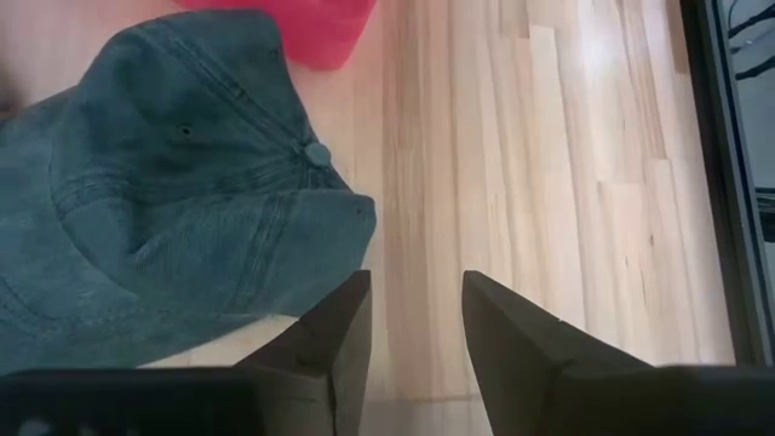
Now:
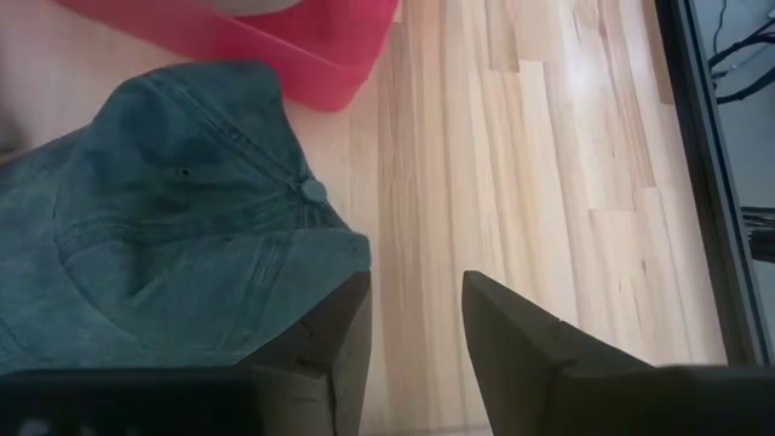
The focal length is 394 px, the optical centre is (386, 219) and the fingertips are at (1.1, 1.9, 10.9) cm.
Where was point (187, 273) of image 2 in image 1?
[188, 231]
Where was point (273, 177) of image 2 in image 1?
[276, 139]
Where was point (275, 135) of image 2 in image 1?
[277, 93]
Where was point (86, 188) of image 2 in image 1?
[81, 143]
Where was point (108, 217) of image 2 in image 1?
[106, 174]
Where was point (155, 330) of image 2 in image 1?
[157, 289]
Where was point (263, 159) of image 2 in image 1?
[265, 119]
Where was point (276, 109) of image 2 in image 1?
[277, 64]
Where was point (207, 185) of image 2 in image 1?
[208, 146]
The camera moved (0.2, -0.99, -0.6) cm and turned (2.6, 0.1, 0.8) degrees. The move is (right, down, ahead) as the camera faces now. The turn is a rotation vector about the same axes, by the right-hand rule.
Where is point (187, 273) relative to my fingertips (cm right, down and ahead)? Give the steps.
Match in image 1: (188, 231)
Lens distortion: small
Corrected for the turn = (188, 231) rotated by (-2.6, -0.1, -0.8) degrees = (187, 252)
Disparity in y = 252 - 273 = -21 px
Pixels from centre = 252 - 219 = 33 px
Depth = (focal length × move down - pixels from centre × move ahead) / disparity = (394 × (-0.99) - 33 × (-0.6)) / (-21) = (-390.06 - (-19.8)) / (-21) = -370.26 / (-21) = 17.6 cm
Right of the camera = (x - centre x) × depth / focal length = (187 - 386) × 17.6 / 394 = -8.9 cm
Down from the camera = (y - centre y) × depth / focal length = (273 - 219) × 17.6 / 394 = 2.4 cm
From the fingertips = (right, down, depth) - fingertips = (-8.9, 2.4, 17.6) - (1.1, 1.9, 10.9) = (-10.0, 0.5, 6.7) cm
Would closing now pinch that exact spot? no
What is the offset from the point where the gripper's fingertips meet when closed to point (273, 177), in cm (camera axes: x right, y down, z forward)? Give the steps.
Match in image 1: (276, 139)
Lens distortion: small
Corrected for the turn = (276, 139) rotated by (-2.6, -0.1, -0.8) degrees = (275, 159)
Disparity in y = 159 - 177 = -18 px
Pixels from centre = 159 - 219 = -60 px
Depth = (focal length × move down - pixels from centre × move ahead) / disparity = (394 × (-0.99) - (-60) × (-0.6)) / (-18) = (-390.06 - 36) / (-18) = -426.06 / (-18) = 23.7 cm
Right of the camera = (x - centre x) × depth / focal length = (273 - 386) × 23.7 / 394 = -6.8 cm
Down from the camera = (y - centre y) × depth / focal length = (177 - 219) × 23.7 / 394 = -2.5 cm
From the fingertips = (right, down, depth) - fingertips = (-6.8, -2.5, 23.7) - (1.1, 1.9, 10.9) = (-7.9, -4.4, 12.8) cm
Would closing now pinch that exact spot? no
